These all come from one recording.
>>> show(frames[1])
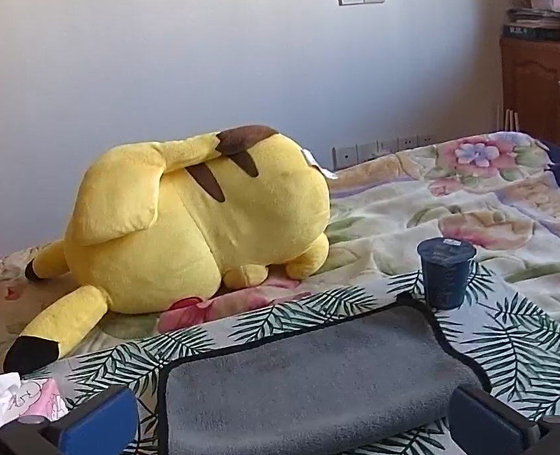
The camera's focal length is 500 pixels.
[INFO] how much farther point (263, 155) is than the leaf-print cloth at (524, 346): 22.3 centimetres
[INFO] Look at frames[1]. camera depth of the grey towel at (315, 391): 43.2 centimetres
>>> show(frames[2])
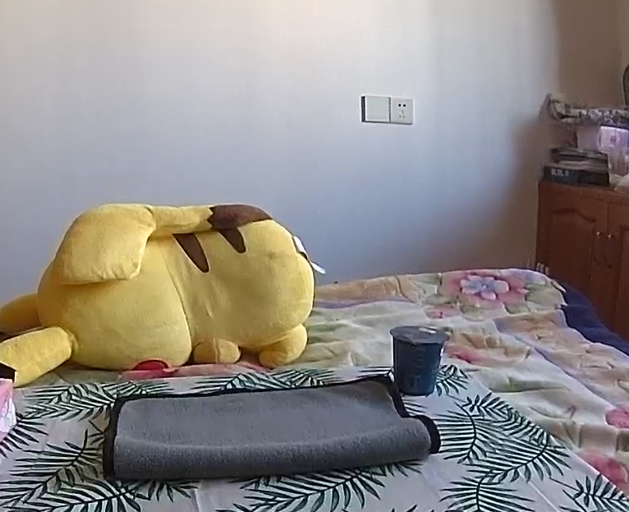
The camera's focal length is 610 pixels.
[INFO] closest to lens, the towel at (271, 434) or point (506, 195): the towel at (271, 434)
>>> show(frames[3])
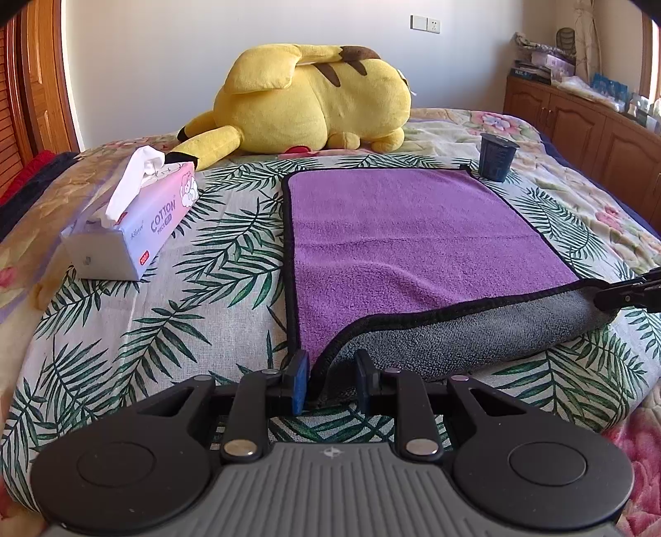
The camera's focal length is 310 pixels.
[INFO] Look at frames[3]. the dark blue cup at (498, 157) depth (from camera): 39.0 centimetres
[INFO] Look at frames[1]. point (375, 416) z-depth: 38.4 centimetres
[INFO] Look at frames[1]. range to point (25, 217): 157.4 centimetres
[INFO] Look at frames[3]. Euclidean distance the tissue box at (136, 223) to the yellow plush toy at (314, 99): 40.4 centimetres
